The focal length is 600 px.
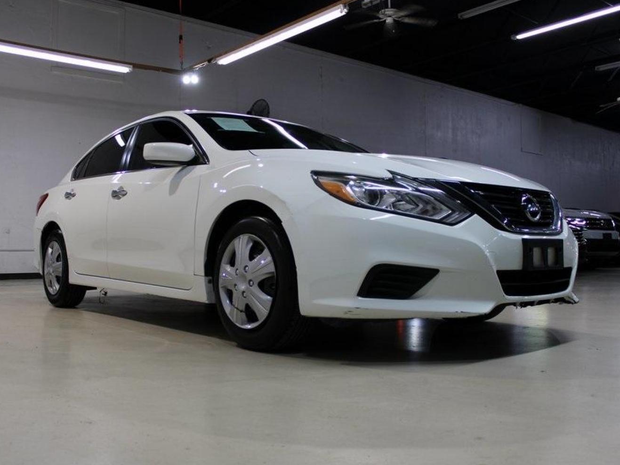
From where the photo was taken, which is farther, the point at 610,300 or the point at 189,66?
the point at 189,66

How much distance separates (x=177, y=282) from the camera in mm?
3320

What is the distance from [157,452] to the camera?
154 centimetres

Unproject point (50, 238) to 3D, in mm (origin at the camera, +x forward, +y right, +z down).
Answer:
(4821, -2102, 48)

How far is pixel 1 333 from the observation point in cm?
345

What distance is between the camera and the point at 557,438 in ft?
5.58

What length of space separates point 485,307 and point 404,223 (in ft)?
1.68

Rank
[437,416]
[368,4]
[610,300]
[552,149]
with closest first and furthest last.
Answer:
[437,416]
[610,300]
[368,4]
[552,149]

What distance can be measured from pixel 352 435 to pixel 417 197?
48.8 inches

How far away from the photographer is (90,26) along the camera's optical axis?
9.36 meters

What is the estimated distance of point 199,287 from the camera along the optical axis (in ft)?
10.4

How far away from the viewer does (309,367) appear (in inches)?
102

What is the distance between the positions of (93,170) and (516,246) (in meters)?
3.12

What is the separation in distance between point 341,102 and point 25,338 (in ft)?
34.3

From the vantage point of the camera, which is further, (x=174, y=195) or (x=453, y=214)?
(x=174, y=195)

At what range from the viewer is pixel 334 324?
397 cm

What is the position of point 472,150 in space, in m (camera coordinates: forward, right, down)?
(16.03, 4.26, -2.14)

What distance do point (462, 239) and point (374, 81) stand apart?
11601 mm

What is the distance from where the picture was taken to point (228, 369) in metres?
2.53

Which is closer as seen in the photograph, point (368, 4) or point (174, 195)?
point (174, 195)

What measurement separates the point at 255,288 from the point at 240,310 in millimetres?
168

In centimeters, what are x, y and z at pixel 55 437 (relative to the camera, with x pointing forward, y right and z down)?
(164, -71, 57)

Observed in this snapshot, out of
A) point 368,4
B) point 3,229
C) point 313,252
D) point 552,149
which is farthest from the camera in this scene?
point 552,149
